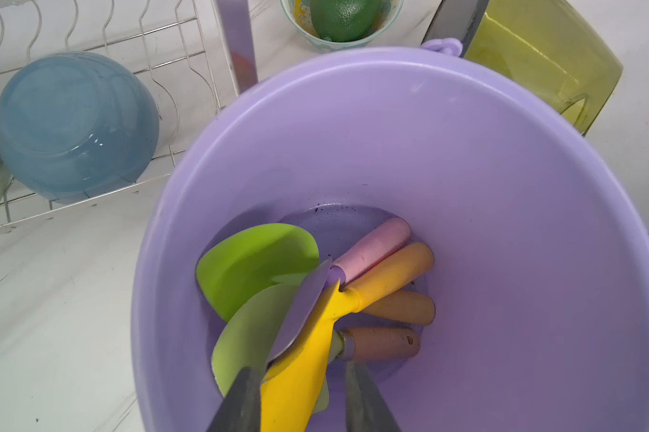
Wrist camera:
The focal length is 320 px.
Along where the gripper points, the separation between its tips and the wooden handle at pixel (406, 307) is 12.7 centimeters.
Along where the gripper points, the separation between its tips and the bucket at pixel (533, 390) is 4.3 centimeters.
Along where the gripper points, the separation between its tips and the yellow scoop at pixel (295, 377) is 2.8 centimeters.
To aim the arm at the bucket at pixel (533, 390), jog it 12.5 centimeters to the right and 7.1 centimeters down.
In the photo, the wooden handle at pixel (406, 307) is found to the right of the gripper.
